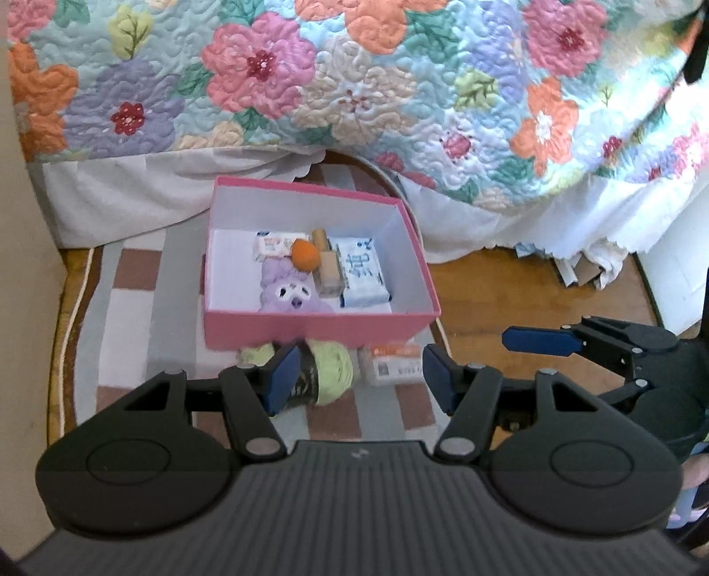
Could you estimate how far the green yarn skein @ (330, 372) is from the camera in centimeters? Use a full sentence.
Along the camera's viewing axis, the green yarn skein @ (330, 372) is 35.4 centimetres out.

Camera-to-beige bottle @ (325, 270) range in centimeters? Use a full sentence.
Seen from the camera, the beige bottle @ (325, 270) lies at a depth of 47.4 centimetres.

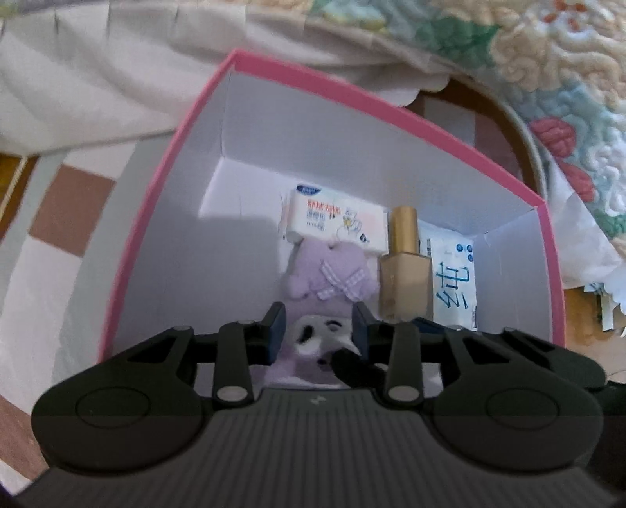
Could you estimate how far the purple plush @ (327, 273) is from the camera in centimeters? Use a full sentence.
Along the camera's viewing axis, the purple plush @ (327, 273) is 19.8 centimetres out.

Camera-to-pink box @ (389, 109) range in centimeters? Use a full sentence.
Seen from the camera, the pink box @ (389, 109) lies at a depth of 16.3 centimetres.

